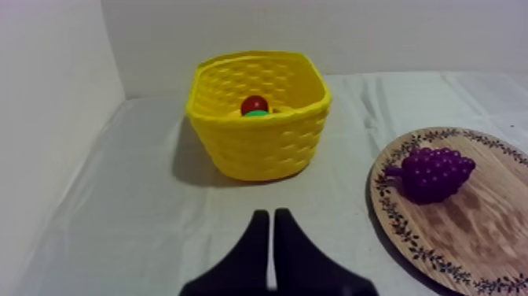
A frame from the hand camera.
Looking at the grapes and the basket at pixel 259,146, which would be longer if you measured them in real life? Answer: the basket
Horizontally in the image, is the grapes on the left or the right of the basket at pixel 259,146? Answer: right
